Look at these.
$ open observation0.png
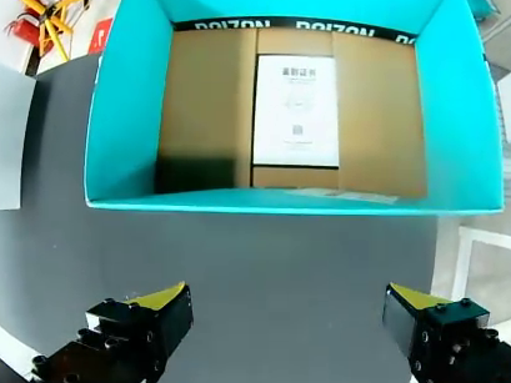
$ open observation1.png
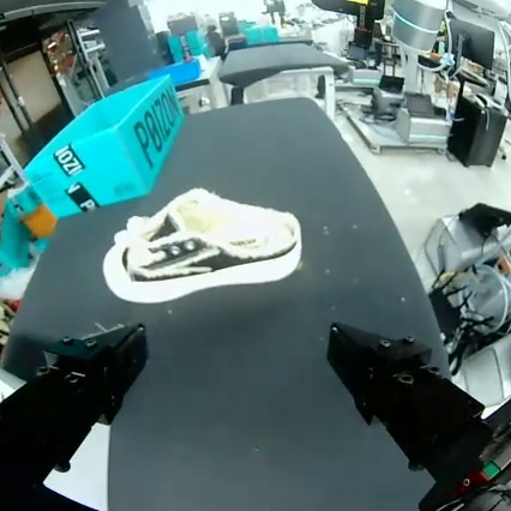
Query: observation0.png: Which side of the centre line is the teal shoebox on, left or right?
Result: left
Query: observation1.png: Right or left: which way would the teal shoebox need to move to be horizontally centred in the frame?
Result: right
